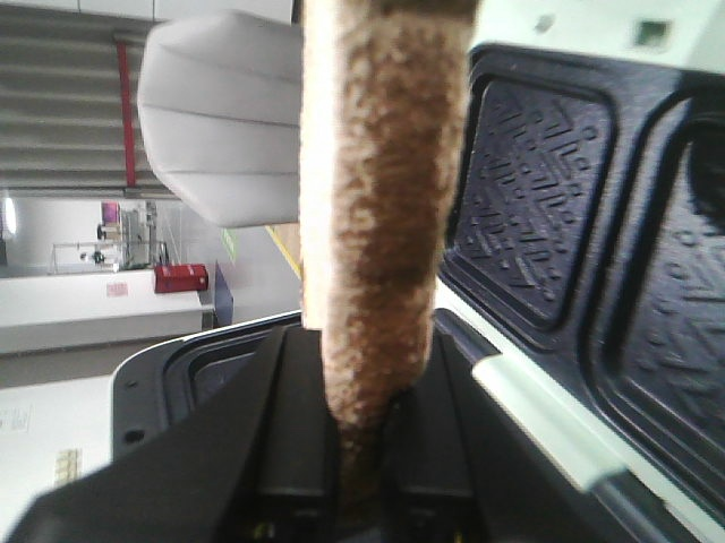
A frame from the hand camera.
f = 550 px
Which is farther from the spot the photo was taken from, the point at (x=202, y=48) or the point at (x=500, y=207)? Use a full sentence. Measured from the camera, the farther of the point at (x=202, y=48) and the point at (x=500, y=207) is the point at (x=202, y=48).
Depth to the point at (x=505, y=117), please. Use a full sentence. The depth of the point at (x=505, y=117) is 286 millimetres.
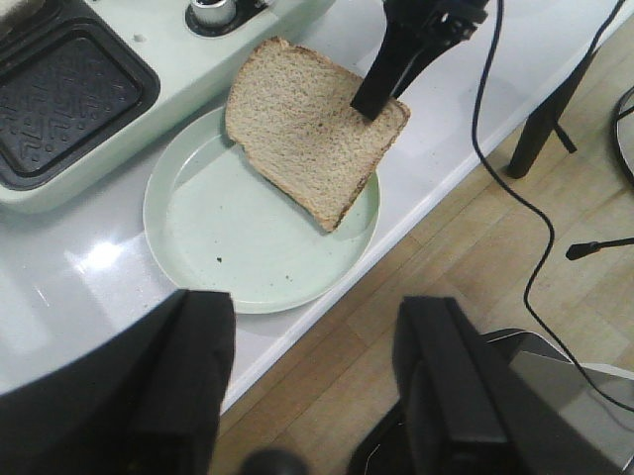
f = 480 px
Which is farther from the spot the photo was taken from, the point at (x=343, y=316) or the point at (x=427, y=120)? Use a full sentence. Measured from the camera, the farther of the point at (x=343, y=316) and the point at (x=427, y=120) is the point at (x=343, y=316).
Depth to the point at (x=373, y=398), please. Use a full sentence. The depth of the point at (x=373, y=398) is 1071 millimetres.
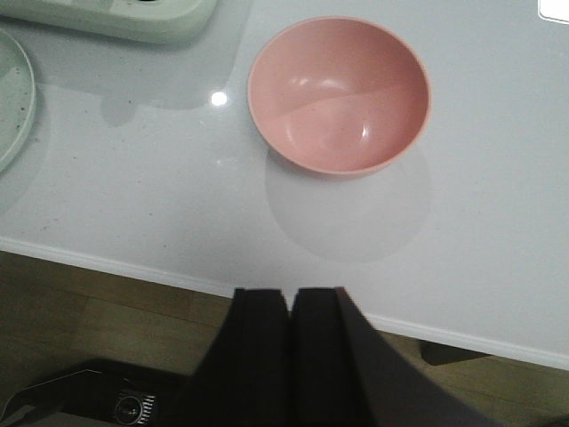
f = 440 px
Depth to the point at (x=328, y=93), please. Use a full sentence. The depth of the point at (x=328, y=93) is 380 millimetres.
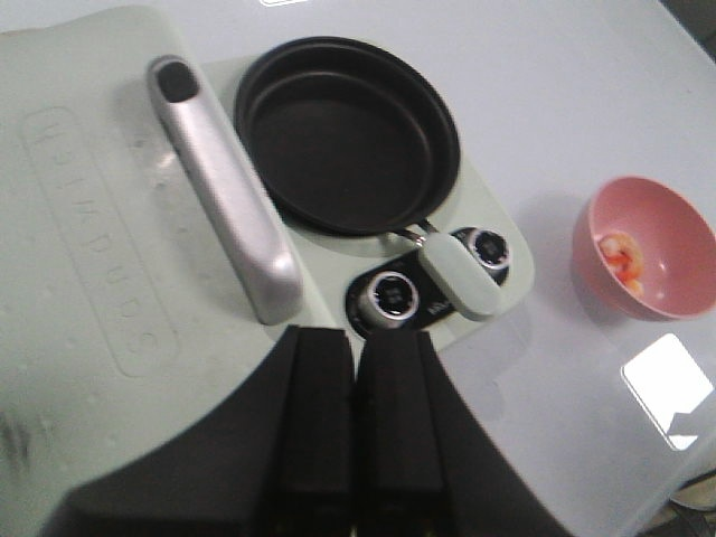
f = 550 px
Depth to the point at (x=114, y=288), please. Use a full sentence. The depth of the point at (x=114, y=288) is 262 millimetres.
